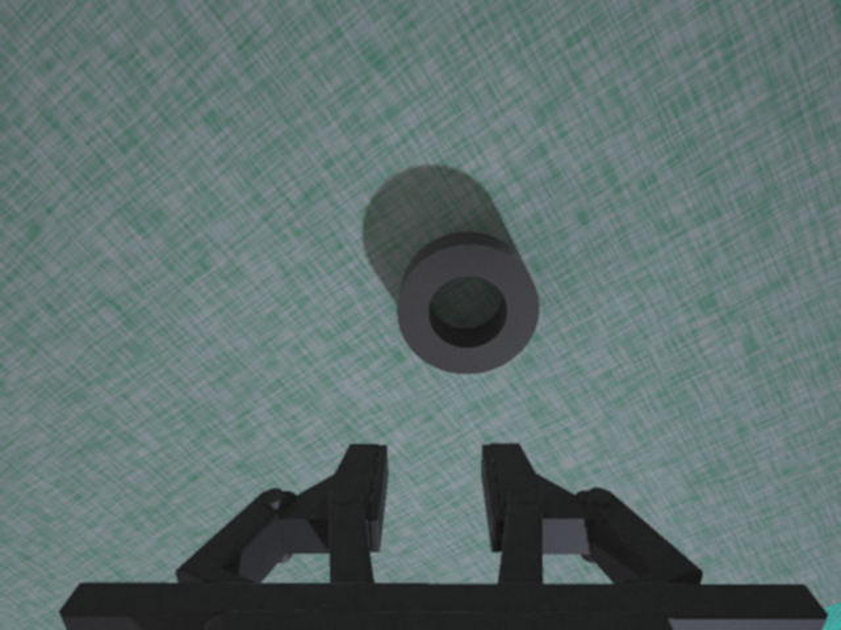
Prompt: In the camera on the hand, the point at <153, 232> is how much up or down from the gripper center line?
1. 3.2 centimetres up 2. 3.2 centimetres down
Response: 1

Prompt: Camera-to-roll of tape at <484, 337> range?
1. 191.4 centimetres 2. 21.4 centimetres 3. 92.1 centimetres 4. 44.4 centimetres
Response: 2

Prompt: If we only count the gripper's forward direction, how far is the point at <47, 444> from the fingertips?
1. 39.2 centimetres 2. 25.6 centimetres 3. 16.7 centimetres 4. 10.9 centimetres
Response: 4

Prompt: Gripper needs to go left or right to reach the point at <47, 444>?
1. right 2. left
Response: 2

